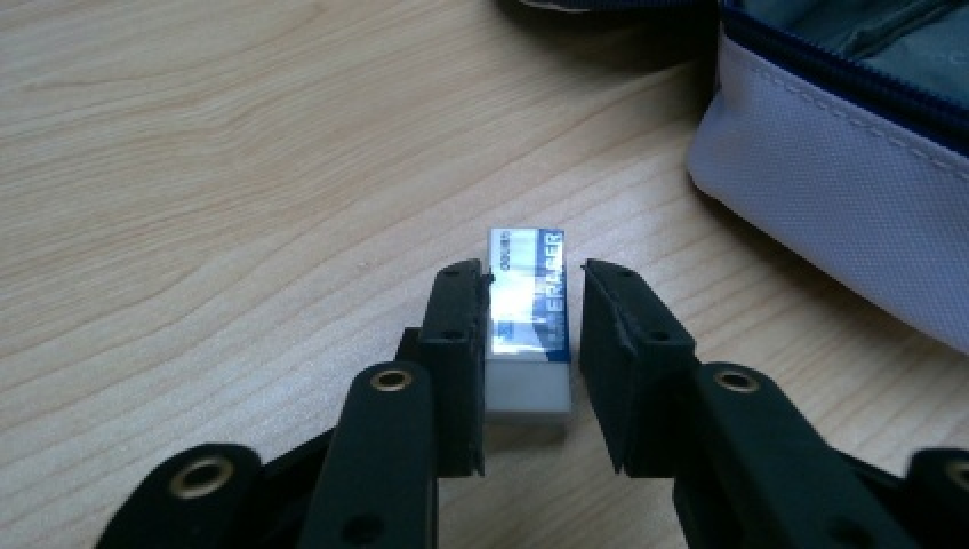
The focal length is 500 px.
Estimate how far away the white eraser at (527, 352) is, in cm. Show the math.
Real size ≈ 3.8 cm
Endpoints: (527, 229), (527, 422)
Apparent size = 422 − 229 = 193 px
Depth = focal length × real size ÷ apparent size = 500 × 3.8 ÷ 193 = 9.8 cm
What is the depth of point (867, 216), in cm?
9.5
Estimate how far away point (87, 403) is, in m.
0.11
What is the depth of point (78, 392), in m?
0.11
